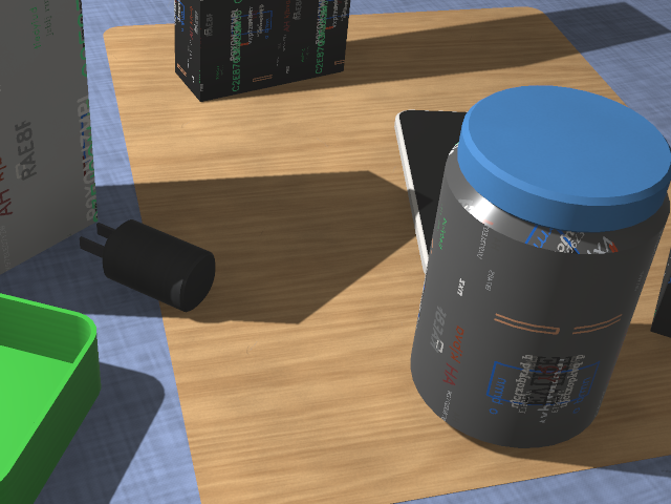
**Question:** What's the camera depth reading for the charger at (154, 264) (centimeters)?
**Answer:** 45.9 centimetres

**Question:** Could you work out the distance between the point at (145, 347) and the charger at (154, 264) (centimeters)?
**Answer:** 3.7 centimetres

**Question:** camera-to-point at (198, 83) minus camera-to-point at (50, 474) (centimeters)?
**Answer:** 20.8 centimetres

